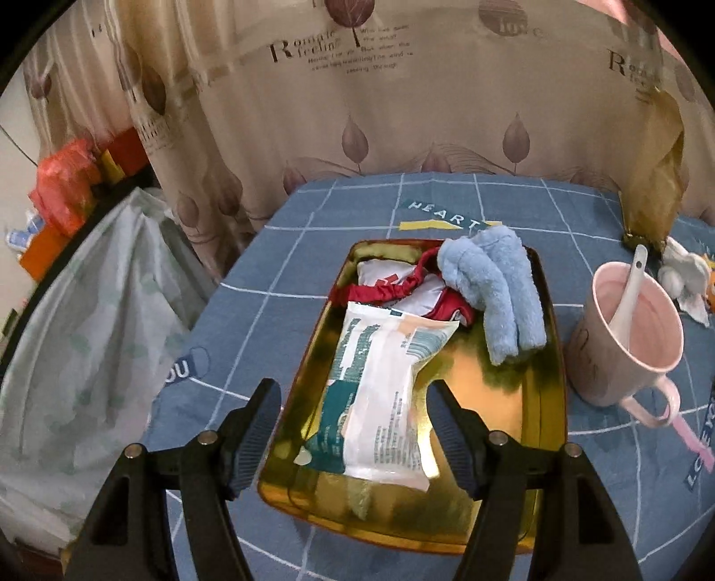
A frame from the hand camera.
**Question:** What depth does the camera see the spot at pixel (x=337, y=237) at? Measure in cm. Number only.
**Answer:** 35.9

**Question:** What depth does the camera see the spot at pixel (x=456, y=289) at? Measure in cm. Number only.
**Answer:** 21.1

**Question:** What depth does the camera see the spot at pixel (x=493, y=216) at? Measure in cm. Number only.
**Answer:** 31.7

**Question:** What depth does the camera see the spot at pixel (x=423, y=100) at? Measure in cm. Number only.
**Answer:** 33.2

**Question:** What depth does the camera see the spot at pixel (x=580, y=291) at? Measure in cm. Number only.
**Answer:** 21.2

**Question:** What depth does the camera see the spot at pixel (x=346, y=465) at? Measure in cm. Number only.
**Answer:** 15.7

